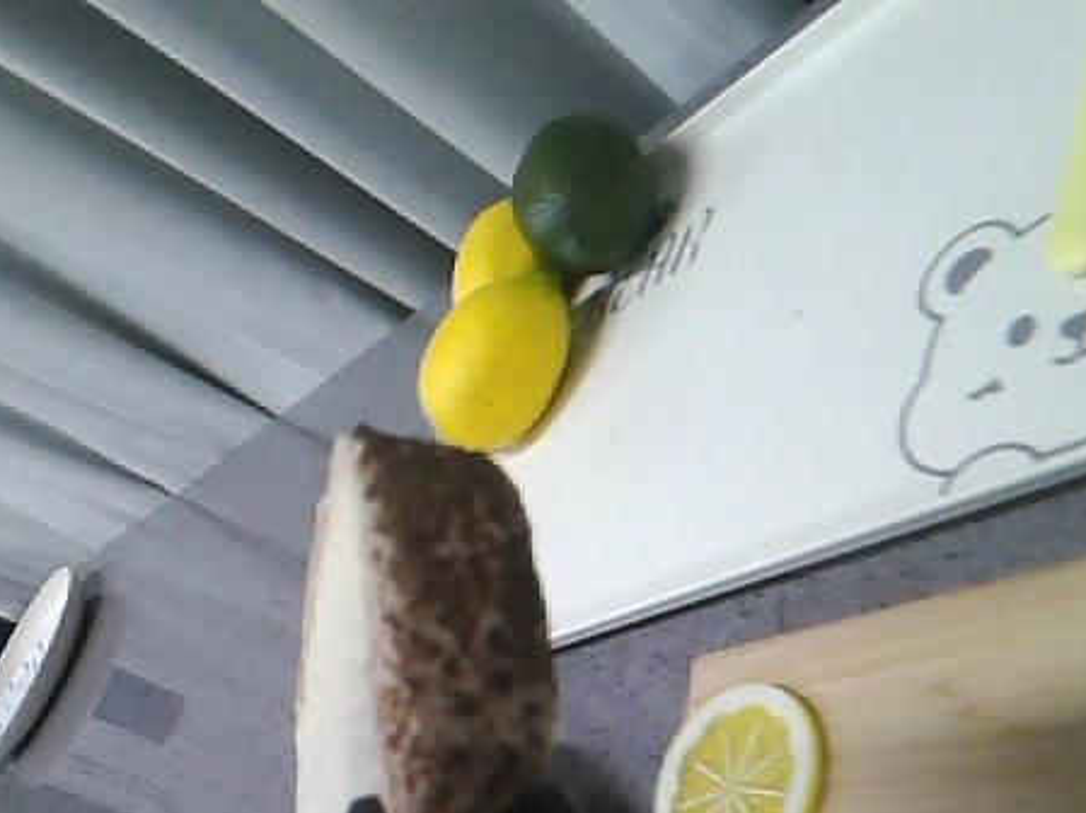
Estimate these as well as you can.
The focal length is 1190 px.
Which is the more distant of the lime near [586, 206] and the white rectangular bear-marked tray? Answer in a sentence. The lime is the farther one.
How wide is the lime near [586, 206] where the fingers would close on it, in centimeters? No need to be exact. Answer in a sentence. That'd be about 6 centimetres.
